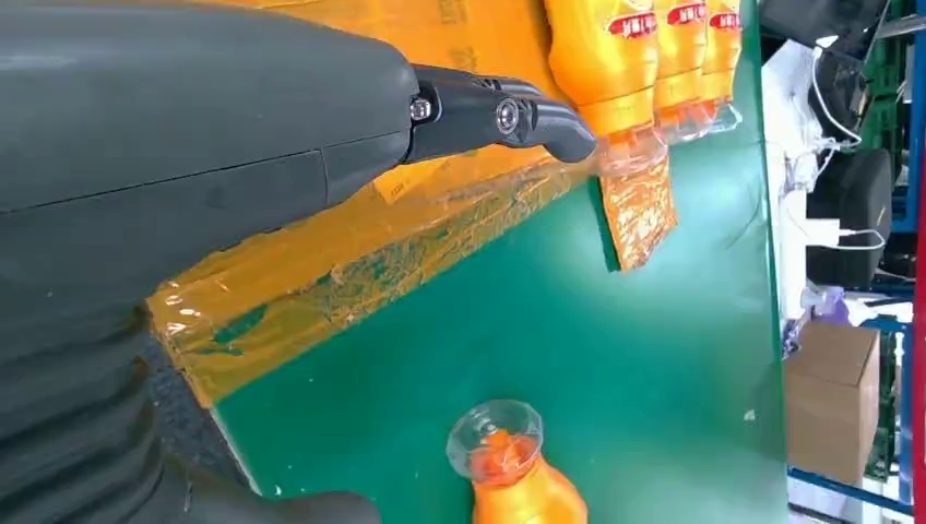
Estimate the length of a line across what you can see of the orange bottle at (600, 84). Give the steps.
Real size ≈ 6.8 cm
Opposite edges: (560, 88), (654, 80)
Size in the image = √((654 - 560)² + (88 - 80)²) = 94 px
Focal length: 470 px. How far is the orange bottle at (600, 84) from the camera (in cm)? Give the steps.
Depth = focal length × real size / size in the image = 470 × 6.8 / 94 = 34.0 cm
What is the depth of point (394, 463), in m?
0.287
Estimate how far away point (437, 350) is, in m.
0.306
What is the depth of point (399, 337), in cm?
28.5
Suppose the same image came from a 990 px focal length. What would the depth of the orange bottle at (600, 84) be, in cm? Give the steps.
Depth = focal length × real size / size in the image = 990 × 6.8 / 94 = 71.6 cm
